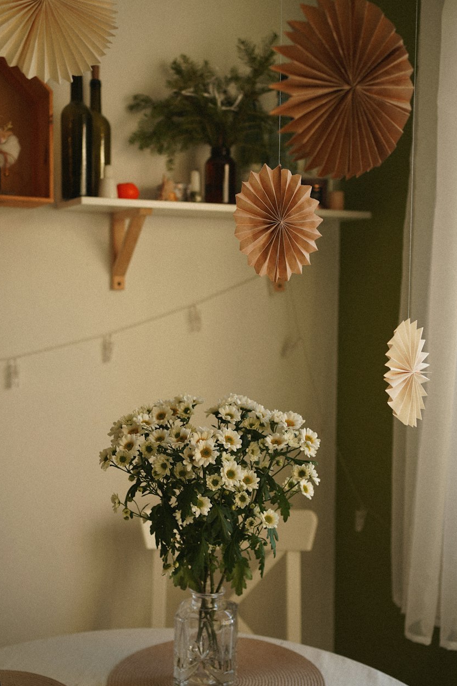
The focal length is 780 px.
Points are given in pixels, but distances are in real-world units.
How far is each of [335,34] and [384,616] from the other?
1914 mm

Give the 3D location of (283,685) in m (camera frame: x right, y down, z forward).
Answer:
(0.11, 0.71, 1.60)

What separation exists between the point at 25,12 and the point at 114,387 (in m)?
1.32

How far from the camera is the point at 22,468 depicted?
2.34 metres

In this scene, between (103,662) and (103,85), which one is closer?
(103,662)

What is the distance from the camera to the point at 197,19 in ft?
8.23

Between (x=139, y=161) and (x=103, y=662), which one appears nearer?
(x=103, y=662)

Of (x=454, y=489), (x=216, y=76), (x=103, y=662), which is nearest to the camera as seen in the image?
(x=103, y=662)

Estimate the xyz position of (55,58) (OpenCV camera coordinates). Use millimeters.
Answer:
(-301, -496, 1378)

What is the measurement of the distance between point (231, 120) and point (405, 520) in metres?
1.34

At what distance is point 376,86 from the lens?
4.66ft

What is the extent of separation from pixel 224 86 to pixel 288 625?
1674mm

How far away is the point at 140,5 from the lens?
242cm

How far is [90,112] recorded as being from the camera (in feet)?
7.42

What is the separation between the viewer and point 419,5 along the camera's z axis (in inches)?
93.9

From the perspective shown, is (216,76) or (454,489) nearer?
(454,489)

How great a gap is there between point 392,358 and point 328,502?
4.80 feet

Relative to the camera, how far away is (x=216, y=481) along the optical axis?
4.75ft

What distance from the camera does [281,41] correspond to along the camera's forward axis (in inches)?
98.7

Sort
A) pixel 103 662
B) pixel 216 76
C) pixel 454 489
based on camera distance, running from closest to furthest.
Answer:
pixel 103 662 < pixel 454 489 < pixel 216 76

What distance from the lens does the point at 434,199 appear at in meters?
2.24

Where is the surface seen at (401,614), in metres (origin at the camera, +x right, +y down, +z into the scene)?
(0.56, 0.88, 2.52)

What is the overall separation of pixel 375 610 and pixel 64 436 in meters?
1.20
